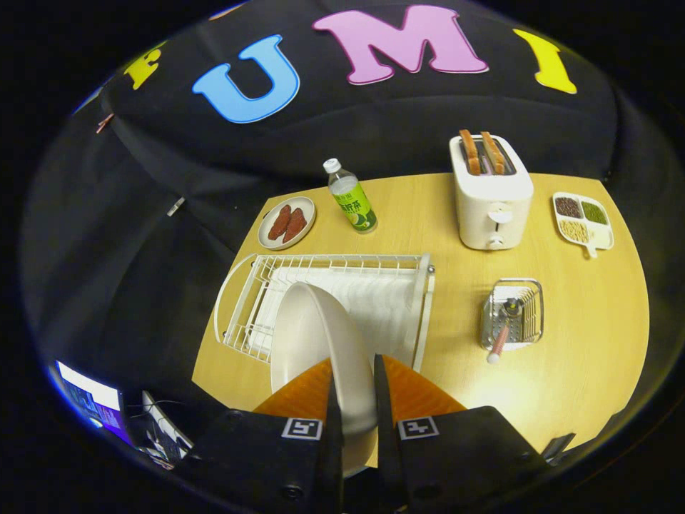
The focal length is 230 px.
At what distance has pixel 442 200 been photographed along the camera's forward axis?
50.4 centimetres

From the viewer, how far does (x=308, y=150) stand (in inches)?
24.88

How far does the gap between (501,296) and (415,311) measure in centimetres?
13.8

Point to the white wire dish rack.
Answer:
(392, 268)

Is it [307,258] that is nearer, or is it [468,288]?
[468,288]

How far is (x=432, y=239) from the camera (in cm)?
45.6

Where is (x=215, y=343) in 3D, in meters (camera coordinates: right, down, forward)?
(-0.361, 0.268, 0.545)

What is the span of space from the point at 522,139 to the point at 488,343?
0.613 meters

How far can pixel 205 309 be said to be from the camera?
0.873 meters

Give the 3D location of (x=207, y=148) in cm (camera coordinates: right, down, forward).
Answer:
(-48.3, -43.9, 64.0)

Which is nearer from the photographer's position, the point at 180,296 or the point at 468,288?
the point at 468,288

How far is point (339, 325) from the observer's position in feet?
0.419

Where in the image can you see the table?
(584, 343)

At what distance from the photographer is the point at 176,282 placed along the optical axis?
30.46 inches

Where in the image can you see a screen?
(88, 403)

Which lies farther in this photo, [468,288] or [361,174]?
[361,174]

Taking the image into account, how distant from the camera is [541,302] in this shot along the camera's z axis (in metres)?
0.221

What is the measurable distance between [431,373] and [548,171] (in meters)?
0.746

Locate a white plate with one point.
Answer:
(317,343)

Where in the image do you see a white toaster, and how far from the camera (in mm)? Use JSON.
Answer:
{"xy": [490, 196], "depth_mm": 272}

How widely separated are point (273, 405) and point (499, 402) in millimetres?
355

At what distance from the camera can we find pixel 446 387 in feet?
0.937

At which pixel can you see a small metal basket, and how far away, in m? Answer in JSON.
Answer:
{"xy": [527, 291], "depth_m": 0.252}
